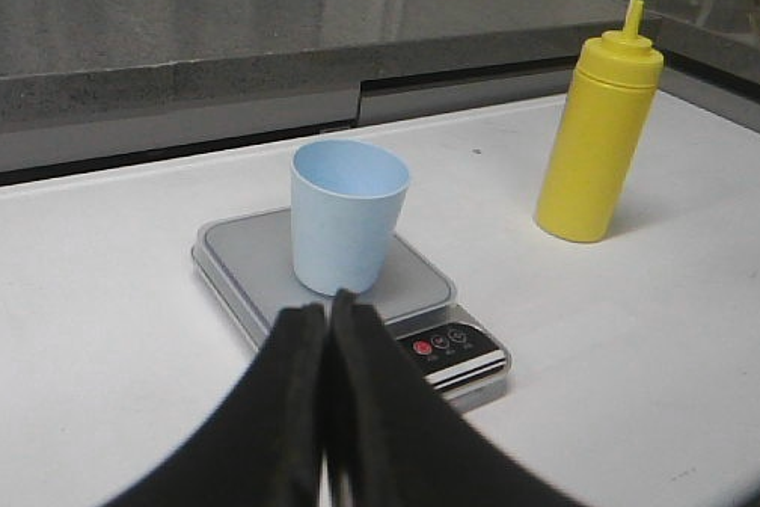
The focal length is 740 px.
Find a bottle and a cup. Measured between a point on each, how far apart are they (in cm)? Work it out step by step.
Bottle: pixel (614, 85), depth: about 56.3 cm
Cup: pixel (373, 183), depth: about 48.5 cm
Gap across the image: about 20.1 cm
Depth gap = 56.3 - 48.5 = 7.8 cm
Total distance = sqrt(gap across the image^2 + depth gap^2) = sqrt(20.1^2 + 7.8^2) = 21.6 cm
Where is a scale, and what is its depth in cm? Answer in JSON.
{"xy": [242, 254], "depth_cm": 50.3}
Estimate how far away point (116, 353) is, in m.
0.458
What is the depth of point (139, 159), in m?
0.682
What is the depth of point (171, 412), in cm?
42.2
